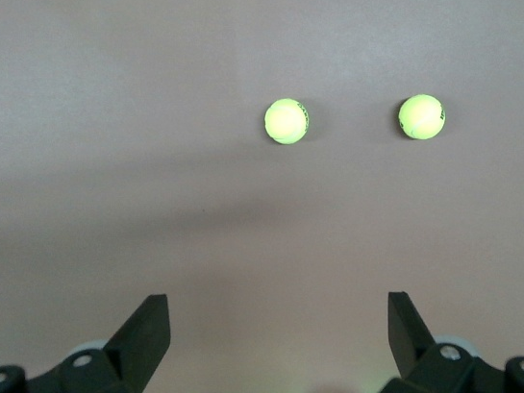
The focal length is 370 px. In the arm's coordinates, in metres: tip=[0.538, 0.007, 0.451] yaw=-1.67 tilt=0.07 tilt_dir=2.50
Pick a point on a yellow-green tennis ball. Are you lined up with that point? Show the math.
Yellow-green tennis ball: pixel (421, 113)
Going straight down, the gripper lands at: (303, 152)
Offset right in the image ≈ 0.175 m
Offset up in the image ≈ 0.063 m
Image right, in the arm's axes = (cos(yaw), sin(yaw)) = (cos(-1.67), sin(-1.67)) = (-0.099, -0.995)
Image up, in the arm's axes = (-sin(yaw), cos(yaw)) = (0.995, -0.099)
Move = offset right × image right + offset up × image up = 0.175 × (-0.099, -0.995) + 0.063 × (0.995, -0.099) = (0.045, -0.180) m
New position = tip + move = (0.538, 0.007) + (0.045, -0.180) = (0.583, -0.173) m
Distance to move = √(0.045² + (-0.180)²) = 0.186 m
Lined up (within 0.02 m)? 0.186 ≥ 0.02, so no
